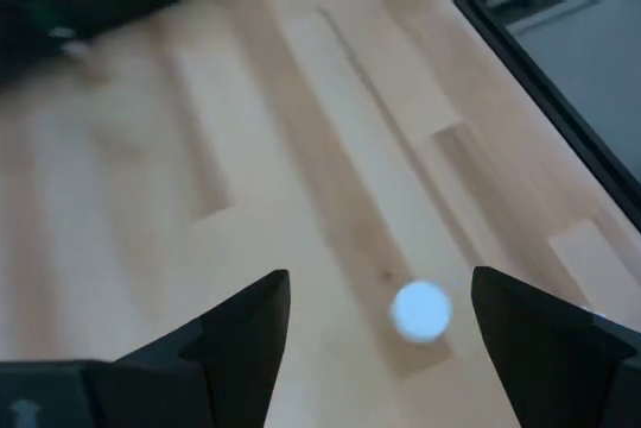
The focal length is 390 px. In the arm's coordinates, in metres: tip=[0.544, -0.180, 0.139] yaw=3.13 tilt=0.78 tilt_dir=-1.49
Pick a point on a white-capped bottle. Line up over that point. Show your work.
White-capped bottle: at (420, 310)
Spot straight below the gripper: (382, 342)
Gap right in the picture ≈ 0.019 m
Gap up in the picture ≈ 0.006 m
Picture right, in the arm's axes = (cos(yaw), sin(yaw)) = (cos(3.13), sin(3.13)) = (-1.000, 0.012)
Picture up, in the arm's axes = (-sin(yaw), cos(yaw)) = (-0.012, -1.000)
Move = gap right × picture right + gap up × picture up = 0.019 × (-1.000, 0.012) + 0.006 × (-0.012, -1.000) = (-0.019, -0.006) m
New position = tip + move = (0.544, -0.180) + (-0.019, -0.006) = (0.525, -0.186) m
Length of the move = √((-0.019)² + (-0.006)²) = 0.01992 m
Lined up before the move (within 0.02 m)? 0.01992 < 0.02, so yes
